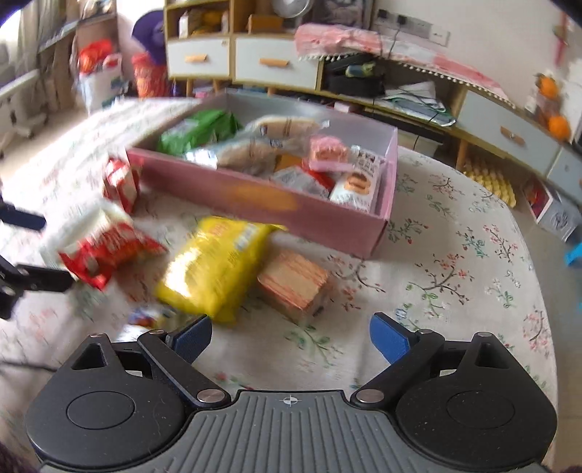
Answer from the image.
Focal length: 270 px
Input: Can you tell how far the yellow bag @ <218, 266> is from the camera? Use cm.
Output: Approx. 16.0 cm.
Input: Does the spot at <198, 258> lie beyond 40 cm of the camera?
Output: No.
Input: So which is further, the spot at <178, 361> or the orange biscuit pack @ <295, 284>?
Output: The orange biscuit pack @ <295, 284>.
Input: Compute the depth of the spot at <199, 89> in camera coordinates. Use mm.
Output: Approx. 1110 mm.
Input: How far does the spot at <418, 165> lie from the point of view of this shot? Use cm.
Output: Approx. 32.8 cm.
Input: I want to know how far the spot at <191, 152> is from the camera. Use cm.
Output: Approx. 22.0 cm.
